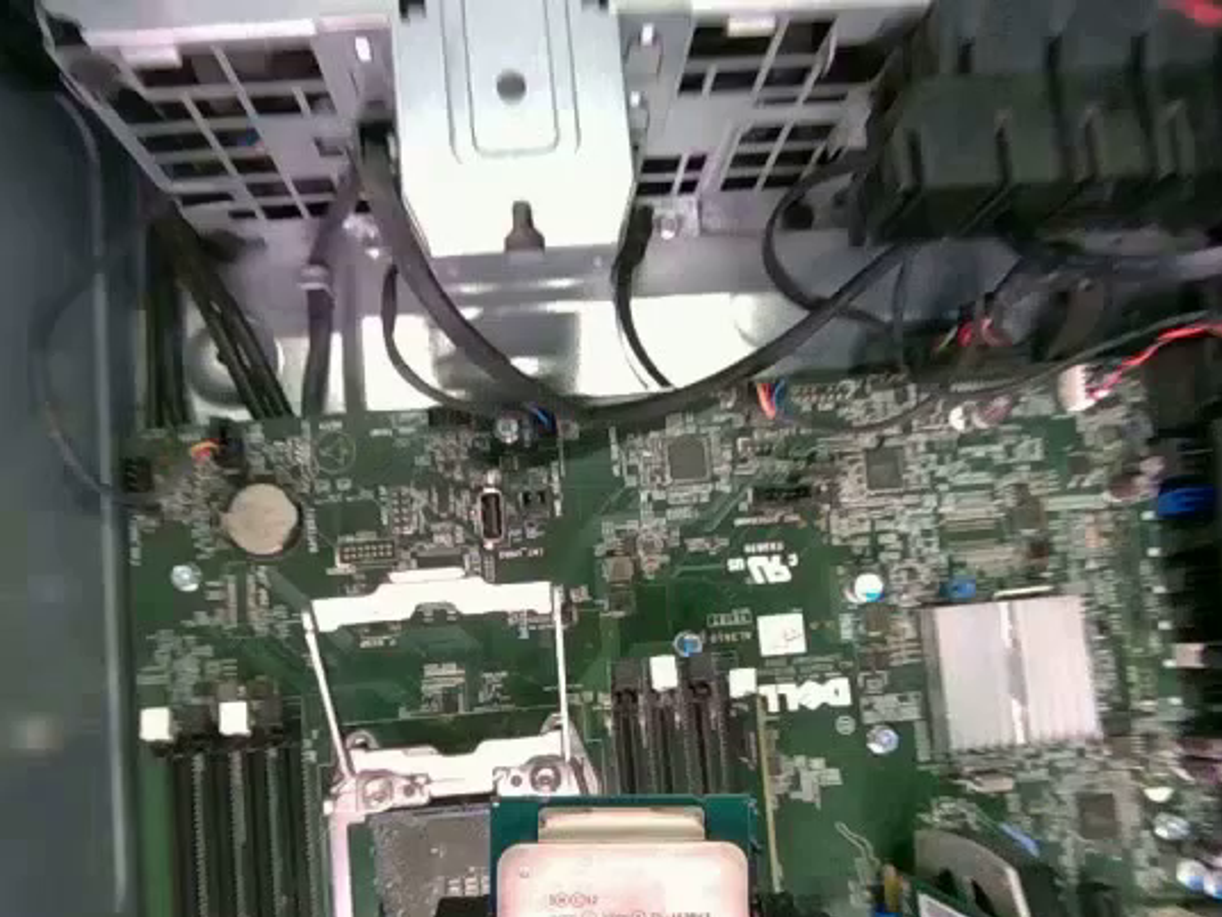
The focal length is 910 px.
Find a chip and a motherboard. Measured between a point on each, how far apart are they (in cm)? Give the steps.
Chip: at (689, 466), depth: about 25.5 cm
Motherboard: at (901, 637), depth: about 25.6 cm
Difference in the image plane: about 7.7 cm
Depth difference = 25.6 - 25.5 = 0.1 cm
Distance = sqrt(difference in the image plane^2 + depth difference^2) = sqrt(7.7^2 + 0.1^2) = 7.7 cm
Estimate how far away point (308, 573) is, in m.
0.250
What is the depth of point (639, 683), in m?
0.247
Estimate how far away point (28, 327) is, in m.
0.216
